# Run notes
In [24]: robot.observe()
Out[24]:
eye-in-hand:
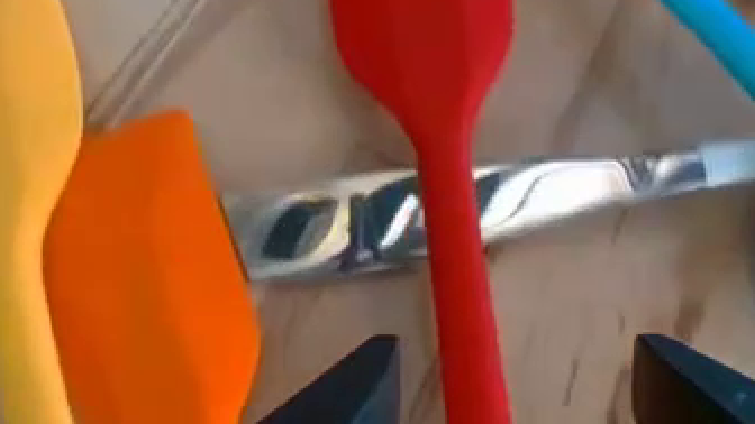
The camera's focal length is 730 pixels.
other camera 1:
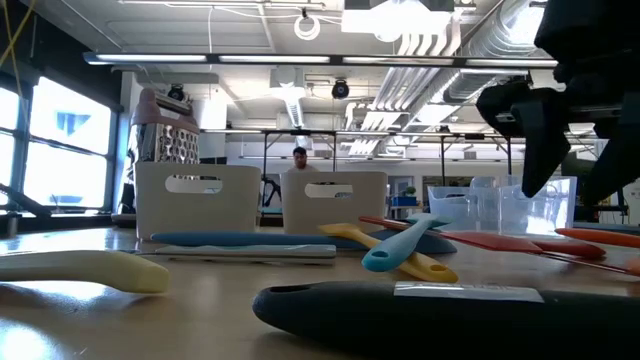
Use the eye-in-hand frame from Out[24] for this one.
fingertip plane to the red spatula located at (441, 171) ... 4.6 cm.
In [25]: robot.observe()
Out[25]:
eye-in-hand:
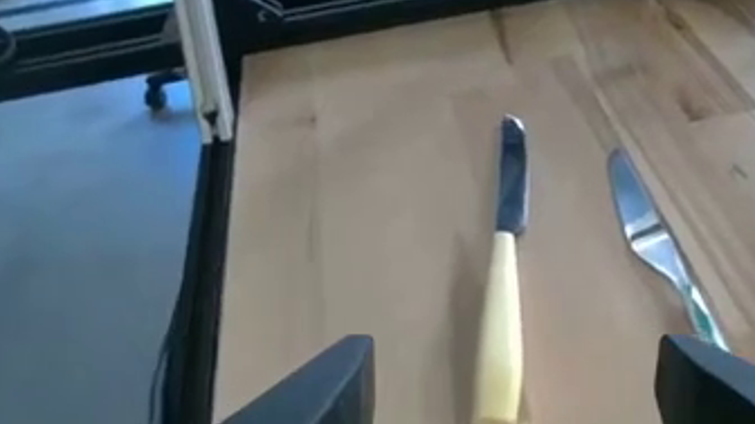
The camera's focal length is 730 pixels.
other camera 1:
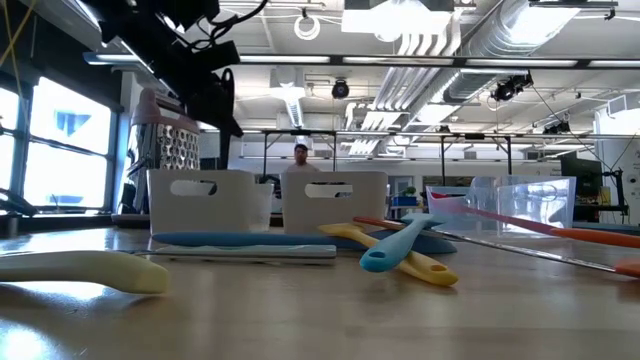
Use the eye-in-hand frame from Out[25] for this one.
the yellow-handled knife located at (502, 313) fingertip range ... 21.7 cm.
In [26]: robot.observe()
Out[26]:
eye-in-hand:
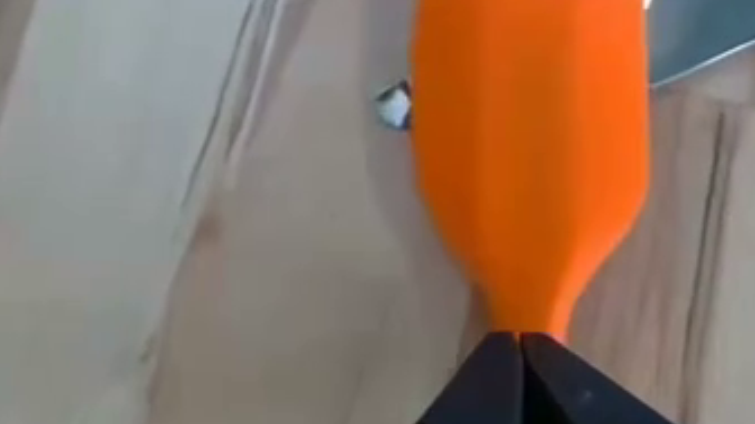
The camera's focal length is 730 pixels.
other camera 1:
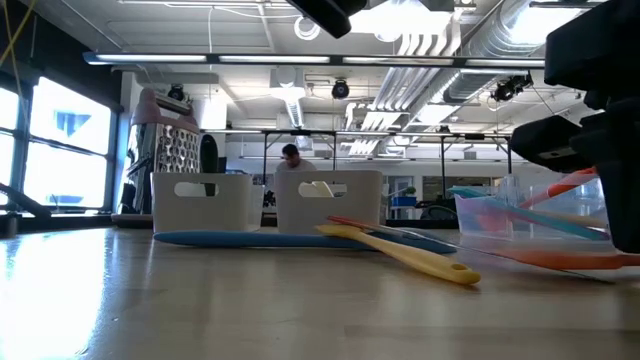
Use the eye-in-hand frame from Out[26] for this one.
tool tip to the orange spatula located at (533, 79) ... 4.3 cm.
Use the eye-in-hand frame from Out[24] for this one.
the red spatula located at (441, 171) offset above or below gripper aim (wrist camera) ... Up by 1.6 cm.
